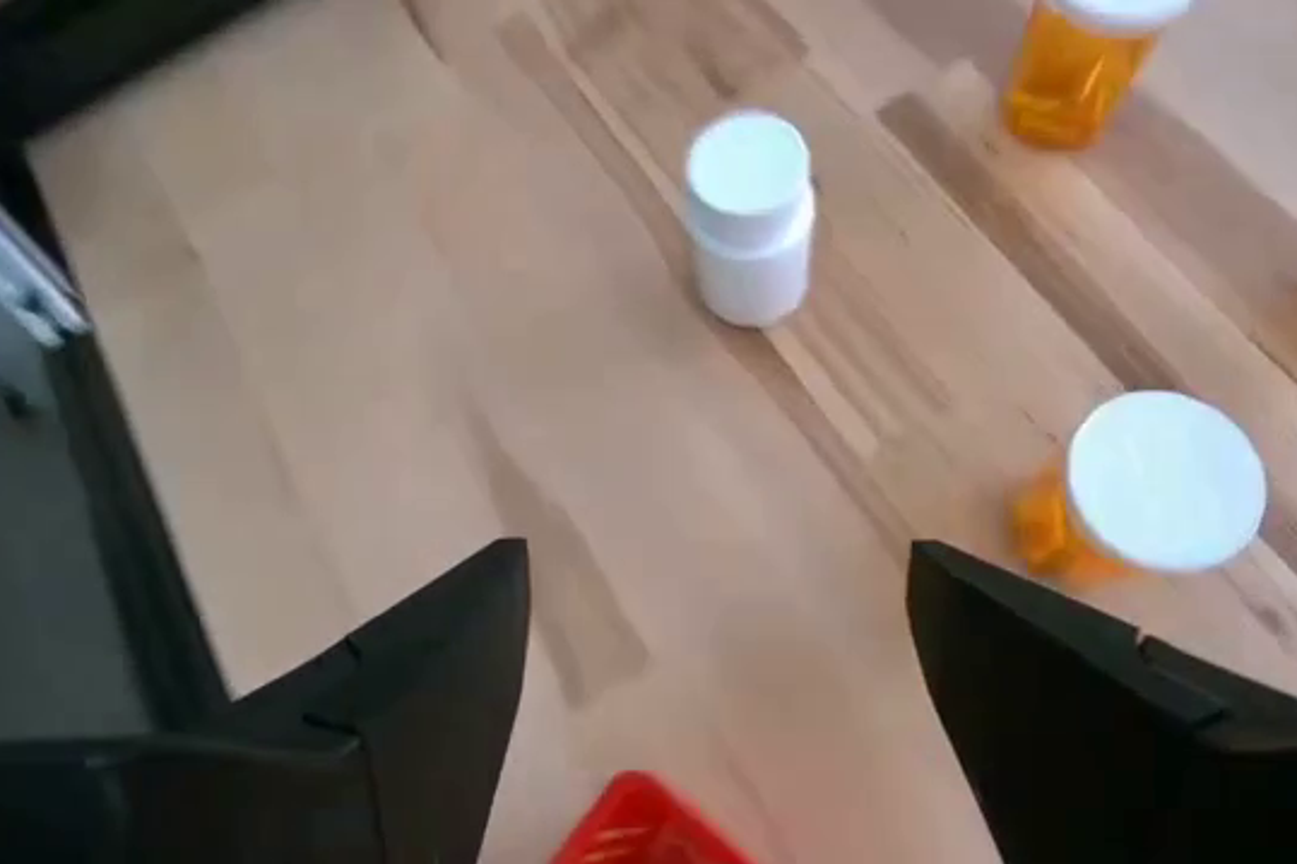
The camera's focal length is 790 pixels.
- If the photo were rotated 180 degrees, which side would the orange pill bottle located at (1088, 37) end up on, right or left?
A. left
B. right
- A. left
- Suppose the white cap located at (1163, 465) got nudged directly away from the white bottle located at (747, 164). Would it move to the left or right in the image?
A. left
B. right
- B. right
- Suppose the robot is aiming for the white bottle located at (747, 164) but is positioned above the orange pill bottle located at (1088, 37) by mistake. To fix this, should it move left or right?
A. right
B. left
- B. left
